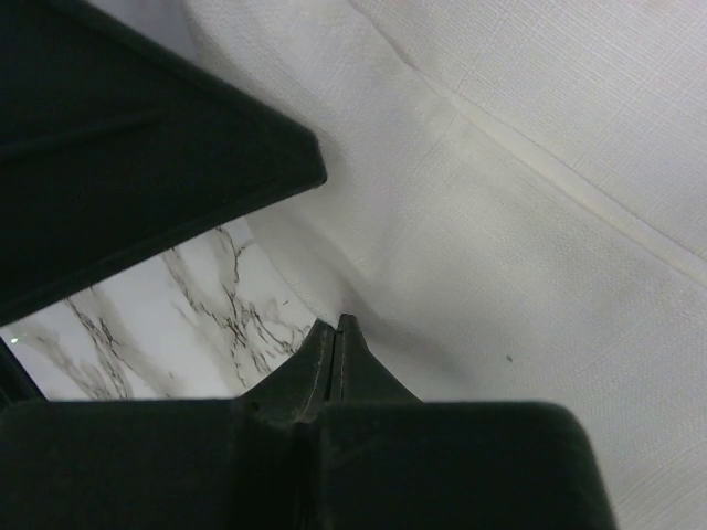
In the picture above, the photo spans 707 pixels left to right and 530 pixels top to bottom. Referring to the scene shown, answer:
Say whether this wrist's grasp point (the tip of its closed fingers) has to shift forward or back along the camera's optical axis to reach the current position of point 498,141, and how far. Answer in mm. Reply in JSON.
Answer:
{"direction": "back", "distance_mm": 24}

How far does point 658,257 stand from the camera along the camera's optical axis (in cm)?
11.7

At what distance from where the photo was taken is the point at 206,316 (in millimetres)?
197

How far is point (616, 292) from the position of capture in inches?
4.88

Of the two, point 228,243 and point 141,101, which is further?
point 228,243

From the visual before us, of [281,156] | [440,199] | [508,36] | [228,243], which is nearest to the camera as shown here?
[281,156]

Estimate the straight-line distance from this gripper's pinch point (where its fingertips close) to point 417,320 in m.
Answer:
0.028

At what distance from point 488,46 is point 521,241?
56mm

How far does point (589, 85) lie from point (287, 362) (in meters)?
0.104

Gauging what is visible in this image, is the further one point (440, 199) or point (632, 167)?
point (440, 199)

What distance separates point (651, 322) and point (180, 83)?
0.440ft

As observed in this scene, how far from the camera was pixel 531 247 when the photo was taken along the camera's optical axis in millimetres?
130

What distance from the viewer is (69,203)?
76 millimetres

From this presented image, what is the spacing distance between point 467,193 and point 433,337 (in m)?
0.052

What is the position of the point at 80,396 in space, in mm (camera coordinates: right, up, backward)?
(-171, -80, -266)

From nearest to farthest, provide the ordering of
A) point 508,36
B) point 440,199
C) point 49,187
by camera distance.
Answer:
1. point 49,187
2. point 508,36
3. point 440,199

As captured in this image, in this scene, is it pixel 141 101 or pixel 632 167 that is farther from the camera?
pixel 632 167

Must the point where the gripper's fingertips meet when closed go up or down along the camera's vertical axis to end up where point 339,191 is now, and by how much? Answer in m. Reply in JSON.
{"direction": "up", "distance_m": 0.046}

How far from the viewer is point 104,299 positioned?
225 millimetres

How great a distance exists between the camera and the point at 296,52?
0.141 metres

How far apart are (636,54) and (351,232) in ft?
0.310

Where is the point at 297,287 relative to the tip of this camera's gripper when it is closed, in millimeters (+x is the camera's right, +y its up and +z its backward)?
(-17, 12, -21)

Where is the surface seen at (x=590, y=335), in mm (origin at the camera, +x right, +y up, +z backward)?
(71, -21, -131)

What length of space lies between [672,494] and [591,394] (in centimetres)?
4.0

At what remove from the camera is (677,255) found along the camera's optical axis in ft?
0.377

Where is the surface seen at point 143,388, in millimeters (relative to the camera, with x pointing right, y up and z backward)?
(-117, -66, -235)

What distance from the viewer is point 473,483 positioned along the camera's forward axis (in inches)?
1.18
